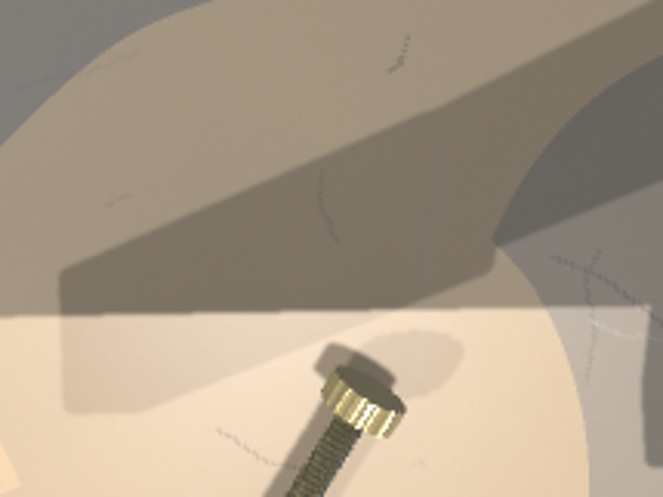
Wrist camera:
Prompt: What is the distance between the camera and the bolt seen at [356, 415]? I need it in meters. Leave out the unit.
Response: 0.119

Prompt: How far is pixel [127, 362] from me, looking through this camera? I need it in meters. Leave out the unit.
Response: 0.124

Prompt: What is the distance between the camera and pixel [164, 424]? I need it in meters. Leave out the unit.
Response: 0.127

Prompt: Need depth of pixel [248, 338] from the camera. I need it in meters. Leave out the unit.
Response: 0.125

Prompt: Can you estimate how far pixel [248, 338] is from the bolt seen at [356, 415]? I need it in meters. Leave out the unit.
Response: 0.016

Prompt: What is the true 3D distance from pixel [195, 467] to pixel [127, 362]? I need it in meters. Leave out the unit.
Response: 0.016

